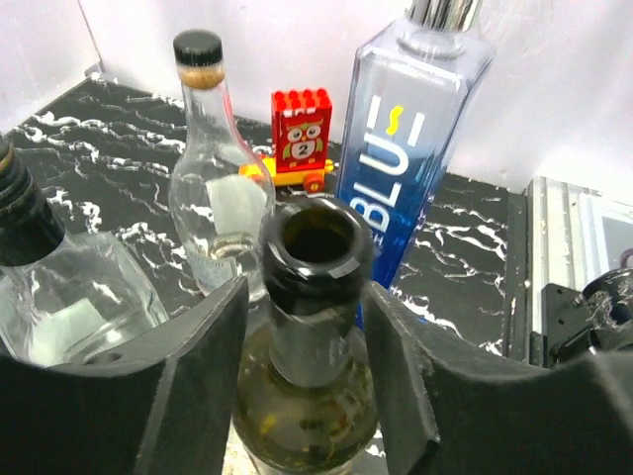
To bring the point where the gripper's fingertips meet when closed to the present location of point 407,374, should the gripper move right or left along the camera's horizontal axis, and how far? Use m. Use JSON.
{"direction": "right", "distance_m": 0.022}

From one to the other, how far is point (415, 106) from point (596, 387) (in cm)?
18.0

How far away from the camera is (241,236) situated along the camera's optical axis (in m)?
0.316

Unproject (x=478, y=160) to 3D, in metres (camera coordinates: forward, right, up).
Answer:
(0.557, 0.244, 0.115)

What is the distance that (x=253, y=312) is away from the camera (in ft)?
1.302

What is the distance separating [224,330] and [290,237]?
31 mm

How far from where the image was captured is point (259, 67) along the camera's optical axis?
564 millimetres

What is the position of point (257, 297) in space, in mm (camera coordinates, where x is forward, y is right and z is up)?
(401, -53, -58)

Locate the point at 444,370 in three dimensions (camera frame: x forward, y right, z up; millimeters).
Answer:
(63, 22, -21)

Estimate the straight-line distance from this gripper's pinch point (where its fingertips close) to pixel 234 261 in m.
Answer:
0.197

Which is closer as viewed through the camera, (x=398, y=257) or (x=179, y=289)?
(x=398, y=257)

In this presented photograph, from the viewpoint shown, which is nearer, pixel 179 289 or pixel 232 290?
pixel 232 290

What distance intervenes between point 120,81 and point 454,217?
61.6cm

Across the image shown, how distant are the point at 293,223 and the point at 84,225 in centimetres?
44.3

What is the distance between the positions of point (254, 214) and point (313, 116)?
0.577ft

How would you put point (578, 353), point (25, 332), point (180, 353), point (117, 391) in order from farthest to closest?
point (578, 353)
point (25, 332)
point (180, 353)
point (117, 391)

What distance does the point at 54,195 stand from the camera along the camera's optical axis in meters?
0.485

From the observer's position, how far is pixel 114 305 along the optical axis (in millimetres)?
188

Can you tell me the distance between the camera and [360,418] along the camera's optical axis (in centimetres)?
15.8

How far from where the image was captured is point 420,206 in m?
0.238

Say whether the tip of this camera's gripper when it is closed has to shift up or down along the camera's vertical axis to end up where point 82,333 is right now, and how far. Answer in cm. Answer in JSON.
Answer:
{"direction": "down", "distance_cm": 2.6}

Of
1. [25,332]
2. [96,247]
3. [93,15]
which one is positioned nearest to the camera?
[25,332]

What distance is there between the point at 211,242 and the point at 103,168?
30.3 cm

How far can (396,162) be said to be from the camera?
0.722ft

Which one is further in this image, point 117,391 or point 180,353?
point 180,353

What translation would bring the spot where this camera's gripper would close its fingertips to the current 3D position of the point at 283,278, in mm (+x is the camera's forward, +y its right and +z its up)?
(-50, -5, 8)

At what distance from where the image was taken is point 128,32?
60.9cm
